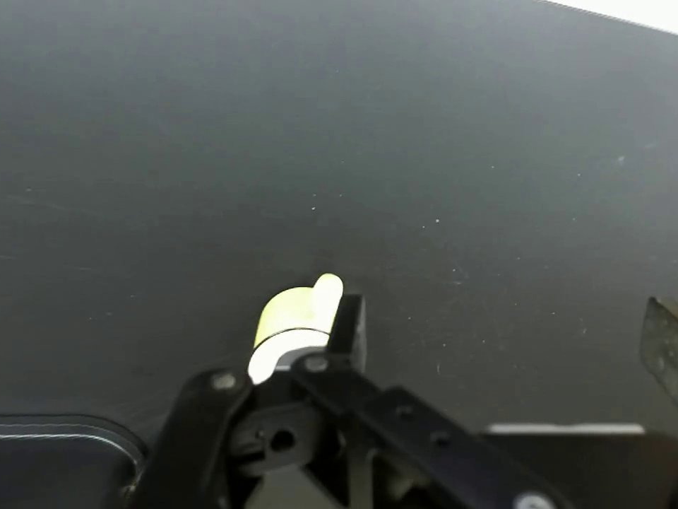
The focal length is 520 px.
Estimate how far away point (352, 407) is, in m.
0.10
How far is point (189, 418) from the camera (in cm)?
9.6
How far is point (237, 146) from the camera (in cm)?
45.3
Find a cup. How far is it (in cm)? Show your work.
Position in the image: (287, 314)
Edges: (252, 347), (341, 297)
Apparent size = √((341 - 252)² + (347 - 297)²) = 102 px
Actual size ≈ 9.1 cm
Distance = focal length × actual size / apparent size = 520 × 9.1 / 102 = 46.4 cm
